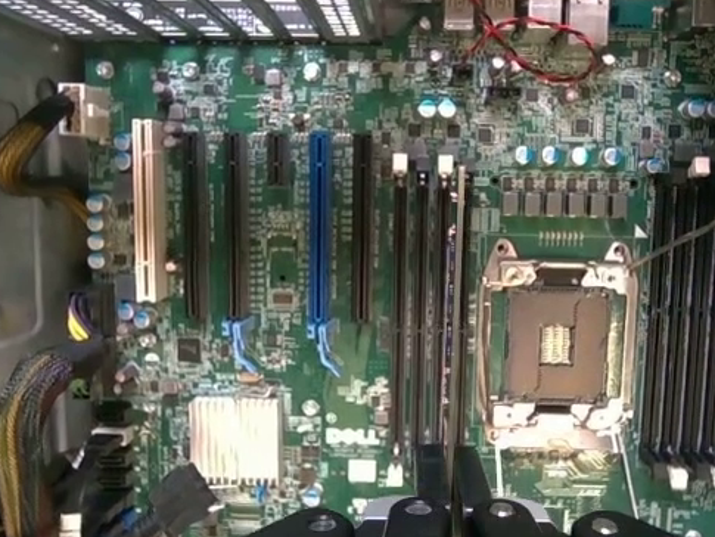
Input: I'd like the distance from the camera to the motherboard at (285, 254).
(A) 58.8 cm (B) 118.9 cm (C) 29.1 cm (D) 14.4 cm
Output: C
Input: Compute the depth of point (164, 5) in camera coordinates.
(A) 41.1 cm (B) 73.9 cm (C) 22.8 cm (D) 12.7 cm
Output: C
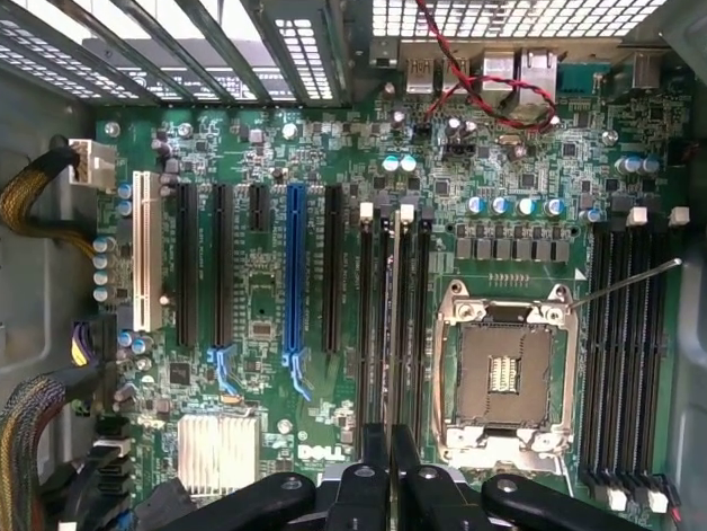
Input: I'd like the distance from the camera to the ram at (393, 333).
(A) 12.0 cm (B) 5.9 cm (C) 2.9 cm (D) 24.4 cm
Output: D
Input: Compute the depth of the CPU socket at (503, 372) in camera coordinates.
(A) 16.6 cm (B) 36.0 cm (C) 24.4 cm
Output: C
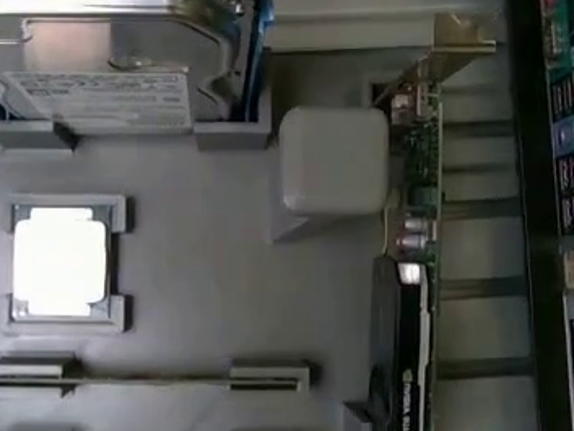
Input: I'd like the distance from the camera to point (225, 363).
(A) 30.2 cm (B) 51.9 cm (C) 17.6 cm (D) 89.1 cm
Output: A
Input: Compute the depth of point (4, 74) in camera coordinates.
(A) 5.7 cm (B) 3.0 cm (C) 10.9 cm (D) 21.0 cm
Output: D
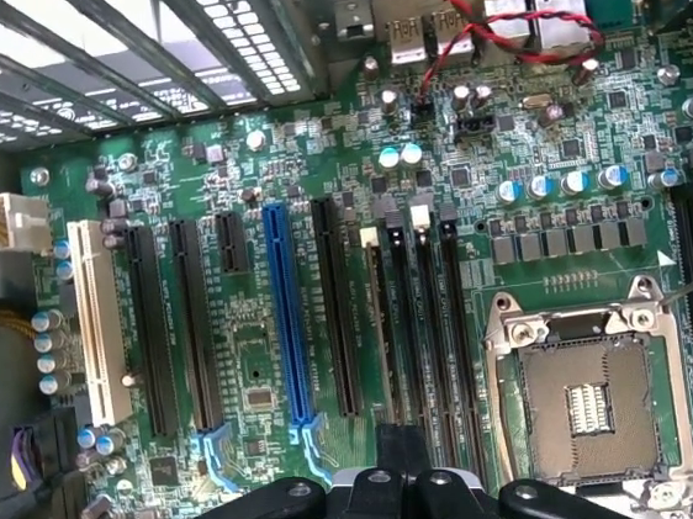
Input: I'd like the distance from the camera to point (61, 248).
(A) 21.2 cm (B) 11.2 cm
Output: A
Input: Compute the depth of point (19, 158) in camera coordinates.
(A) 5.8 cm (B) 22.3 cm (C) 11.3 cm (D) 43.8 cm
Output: B
